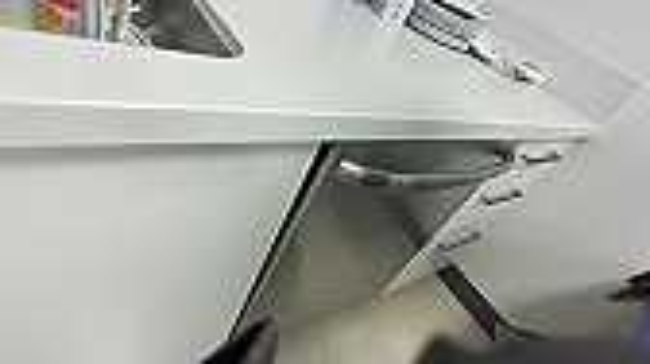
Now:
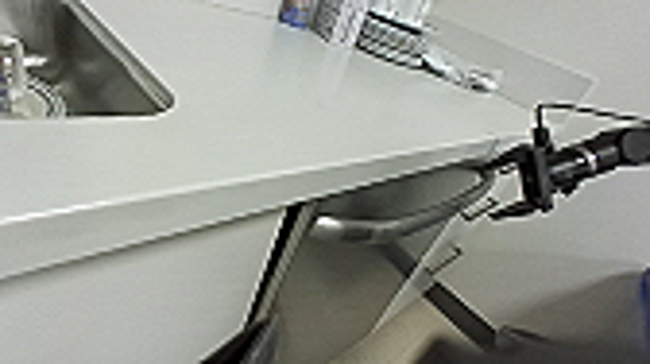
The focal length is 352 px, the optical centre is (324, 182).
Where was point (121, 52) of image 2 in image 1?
[204, 7]
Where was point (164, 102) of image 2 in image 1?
[235, 50]
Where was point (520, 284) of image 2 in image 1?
[531, 277]
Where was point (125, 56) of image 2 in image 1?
[207, 10]
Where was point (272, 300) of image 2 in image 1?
[296, 227]
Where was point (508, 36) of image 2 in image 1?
[564, 31]
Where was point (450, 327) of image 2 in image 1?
[457, 306]
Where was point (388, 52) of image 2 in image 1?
[437, 33]
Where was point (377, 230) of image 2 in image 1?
[393, 180]
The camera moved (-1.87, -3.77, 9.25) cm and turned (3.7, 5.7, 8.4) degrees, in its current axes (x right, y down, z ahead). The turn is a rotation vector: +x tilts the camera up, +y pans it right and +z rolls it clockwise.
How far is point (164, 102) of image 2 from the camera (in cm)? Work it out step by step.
Match in image 1: (235, 50)
Lens distortion: small
With the camera's turn undone = (235, 50) rotated by (-3.7, -5.7, -8.4) degrees = (182, 88)
Disparity in x = 182 - 164 = 18 px
Pixels from centre = 182 - 324 = -142 px
Depth = (focal length * move right - pixels from centre * move ahead) / disparity = (352 * (-1.87) - (-142) * 9.25) / 18 = (-658.24 - (-1313.5)) / 18 = 655.26 / 18 = 36.4 cm
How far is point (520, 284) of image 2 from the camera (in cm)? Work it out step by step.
Match in image 1: (531, 277)
Lens distortion: small
With the camera's turn undone = (531, 277) rotated by (-3.7, -5.7, -8.4) degrees = (502, 268)
Disparity in x = 502 - 520 = -18 px
Pixels from centre = 502 - 324 = 178 px
Depth = (focal length * move right - pixels from centre * move ahead) / disparity = (352 * (-1.87) - 178 * 9.25) / (-18) = (-658.24 - 1646.5) / (-18) = -2304.74 / (-18) = 128.0 cm
